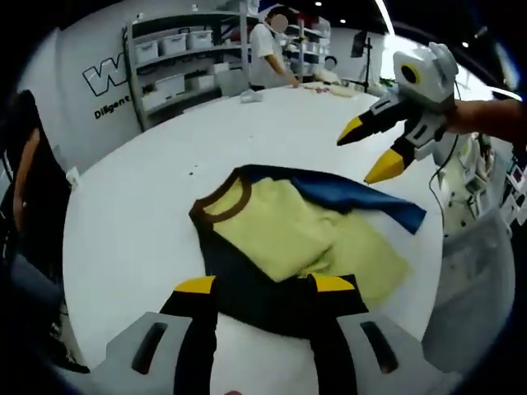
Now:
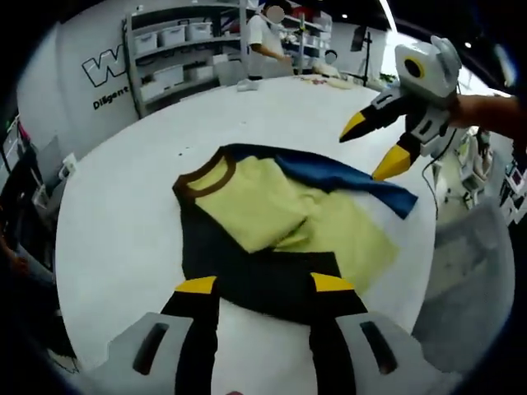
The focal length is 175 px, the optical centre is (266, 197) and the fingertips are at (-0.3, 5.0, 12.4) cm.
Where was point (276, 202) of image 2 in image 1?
[298, 229]
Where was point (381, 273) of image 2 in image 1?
[395, 290]
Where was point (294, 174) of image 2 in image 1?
[311, 197]
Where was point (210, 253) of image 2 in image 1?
[232, 280]
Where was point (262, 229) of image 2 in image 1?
[287, 258]
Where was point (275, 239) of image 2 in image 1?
[300, 267]
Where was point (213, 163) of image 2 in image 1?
[228, 185]
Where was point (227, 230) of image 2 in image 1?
[252, 259]
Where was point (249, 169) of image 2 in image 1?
[265, 190]
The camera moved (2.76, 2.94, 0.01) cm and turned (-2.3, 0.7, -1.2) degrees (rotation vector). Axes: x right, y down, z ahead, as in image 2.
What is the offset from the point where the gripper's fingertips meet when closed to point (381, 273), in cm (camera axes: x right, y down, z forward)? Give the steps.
Match in image 1: (395, 290)
Lens distortion: too large to triangulate
Depth by eye ~ 19.1 cm
Right of the camera ~ 16.2 cm
Down from the camera ~ 10.8 cm
Offset = (right, down, depth) - fingertips = (16.2, 10.8, 19.1) - (-0.3, 5.0, 12.4) = (16.5, 5.8, 6.7) cm
Would closing now pinch that exact spot? no
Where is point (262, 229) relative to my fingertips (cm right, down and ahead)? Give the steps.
Match in image 1: (287, 258)
Lens distortion: too large to triangulate
Depth by eye ~ 21.3 cm
Right of the camera = (x - centre x) * depth / focal length = (262 - 266) * 21.3 / 175 = -0.5 cm
Down from the camera = (y - centre y) * depth / focal length = (229 - 197) * 21.3 / 175 = 3.9 cm
Offset = (right, down, depth) - fingertips = (-0.5, 3.9, 21.3) - (-0.3, 5.0, 12.4) = (-0.2, -1.1, 8.9) cm
Would closing now pinch that exact spot? no
